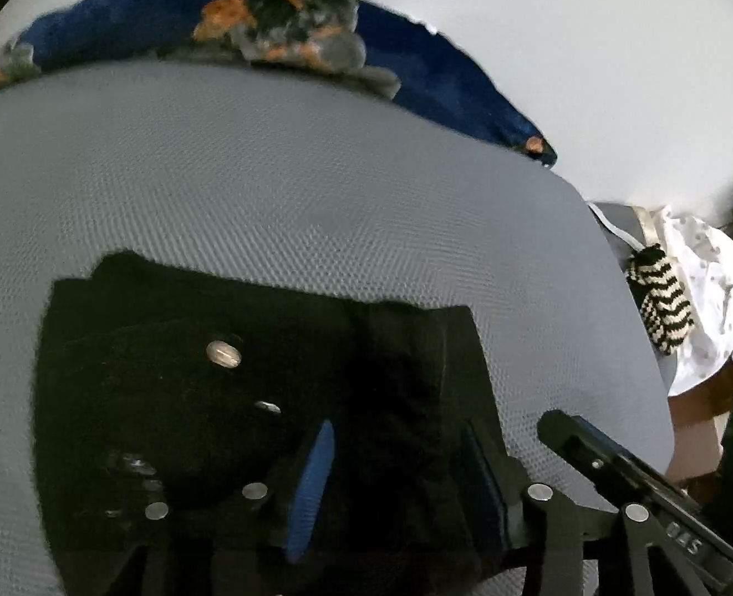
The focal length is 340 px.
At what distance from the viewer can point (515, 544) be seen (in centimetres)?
5.4

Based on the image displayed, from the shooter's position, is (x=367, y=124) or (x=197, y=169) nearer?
(x=197, y=169)

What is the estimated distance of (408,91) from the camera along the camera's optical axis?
406 millimetres

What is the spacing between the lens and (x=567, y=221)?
0.491m

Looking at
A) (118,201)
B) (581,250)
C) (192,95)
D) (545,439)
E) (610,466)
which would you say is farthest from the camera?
(581,250)

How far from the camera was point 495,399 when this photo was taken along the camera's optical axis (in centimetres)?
24.2

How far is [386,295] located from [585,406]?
24.0 centimetres

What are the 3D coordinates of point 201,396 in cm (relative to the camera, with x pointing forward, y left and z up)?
(15.2, 8.4, -4.7)

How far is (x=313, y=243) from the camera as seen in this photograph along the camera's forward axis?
0.246 m

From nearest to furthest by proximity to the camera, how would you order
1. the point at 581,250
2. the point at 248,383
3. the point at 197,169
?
the point at 248,383 < the point at 197,169 < the point at 581,250

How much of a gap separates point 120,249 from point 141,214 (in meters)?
0.032

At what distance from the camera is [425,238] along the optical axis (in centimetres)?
30.2

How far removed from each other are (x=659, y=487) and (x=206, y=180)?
32.7 centimetres

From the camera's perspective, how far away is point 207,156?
24.8cm

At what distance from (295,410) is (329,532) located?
6.8 cm

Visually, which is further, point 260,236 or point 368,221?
point 368,221

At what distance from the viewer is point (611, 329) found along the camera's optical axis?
39.1 centimetres

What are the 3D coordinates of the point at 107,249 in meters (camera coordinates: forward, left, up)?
(0.176, 0.170, 0.037)

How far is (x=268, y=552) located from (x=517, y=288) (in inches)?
12.98

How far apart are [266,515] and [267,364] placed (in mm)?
121

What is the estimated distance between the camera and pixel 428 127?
17.07 inches

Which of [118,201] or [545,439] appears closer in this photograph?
[545,439]

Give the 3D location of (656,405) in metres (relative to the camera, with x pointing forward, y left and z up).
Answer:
(0.376, -0.460, -0.158)
